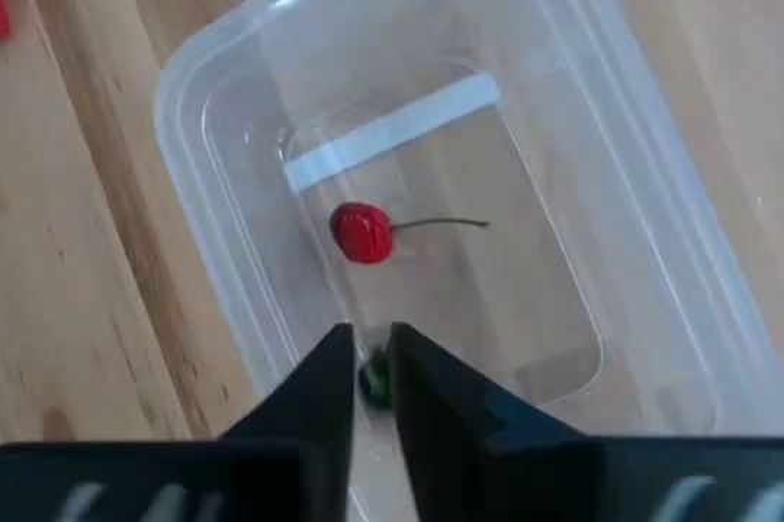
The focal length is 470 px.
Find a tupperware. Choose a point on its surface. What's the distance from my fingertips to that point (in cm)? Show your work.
Where the fingertips would meet: pixel (377, 342), depth ~ 10.9 cm
Tupperware: pixel (671, 313), depth ~ 16.1 cm
Ahead = object depth - fingertip depth = 16.1 - 10.9 = 5.2 cm
Right of the fingertips ~ 10.7 cm
Down from the fingertips ~ -0.1 cm
Total distance = sqrt(ahead**2 + right**2 + down**2) = sqrt(5.2**2 + 10.7**2 + (-0.1)**2) = 11.9 cm
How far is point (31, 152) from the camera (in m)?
0.21
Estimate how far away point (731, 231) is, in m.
0.16
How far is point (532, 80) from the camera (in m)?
0.17
